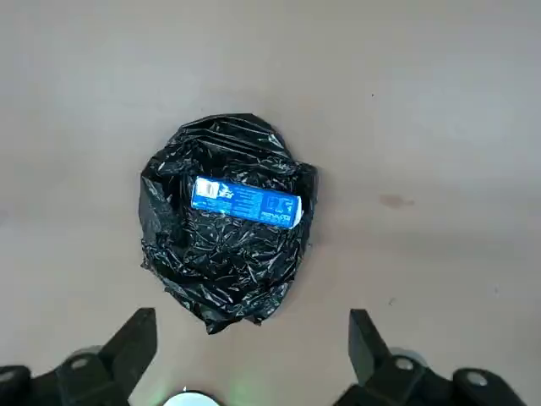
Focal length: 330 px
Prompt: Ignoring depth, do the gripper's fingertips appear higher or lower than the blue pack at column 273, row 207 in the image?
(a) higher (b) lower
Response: b

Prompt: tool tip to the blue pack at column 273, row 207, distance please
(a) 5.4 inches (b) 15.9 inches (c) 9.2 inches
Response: b

